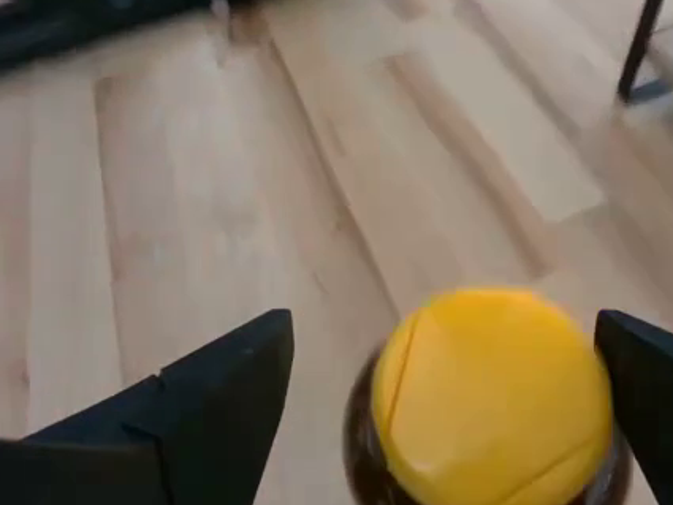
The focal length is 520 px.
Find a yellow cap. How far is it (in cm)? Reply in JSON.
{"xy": [493, 399], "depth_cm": 9.7}
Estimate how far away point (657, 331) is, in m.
0.09
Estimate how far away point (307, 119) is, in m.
0.34
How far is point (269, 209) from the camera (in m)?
0.30
